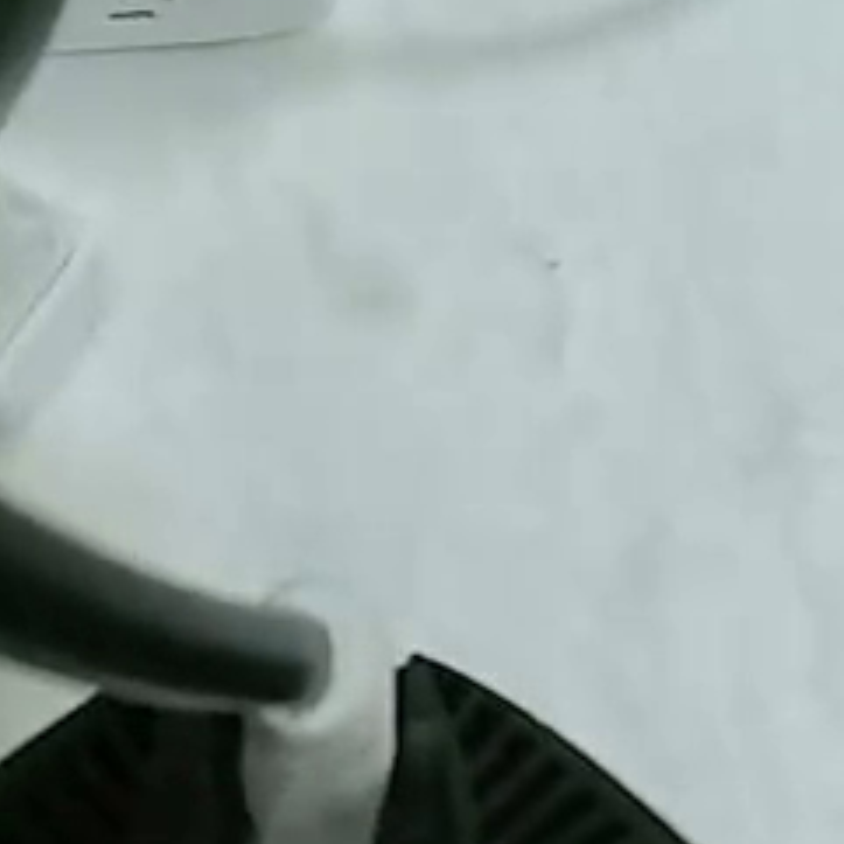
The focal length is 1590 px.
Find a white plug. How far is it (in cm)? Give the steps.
Pixel: (295, 814)
Edges: (242, 753), (389, 764)
Size in pixels = sqrt((389 - 242)^2 + (764 - 753)^2) = 147 px
Physical size: about 1.1 cm
Depth = focal length * physical size / size in pixels = 1590 * 1.1 / 147 = 11.9 cm
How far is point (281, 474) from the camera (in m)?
0.227
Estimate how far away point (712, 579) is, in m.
0.221
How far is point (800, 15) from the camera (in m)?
0.240
